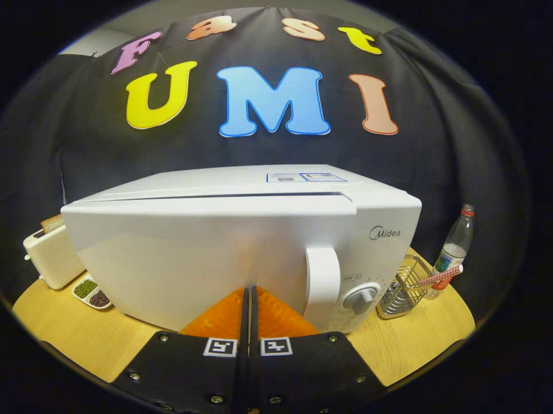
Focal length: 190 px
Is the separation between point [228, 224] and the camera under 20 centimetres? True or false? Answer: True.
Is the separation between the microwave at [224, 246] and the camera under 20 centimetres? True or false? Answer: True.
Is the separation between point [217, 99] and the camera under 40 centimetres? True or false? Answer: False.
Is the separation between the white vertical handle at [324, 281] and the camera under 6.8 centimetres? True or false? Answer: False.
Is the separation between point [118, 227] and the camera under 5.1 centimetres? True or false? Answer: False.
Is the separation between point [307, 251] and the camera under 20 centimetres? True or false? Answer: True.
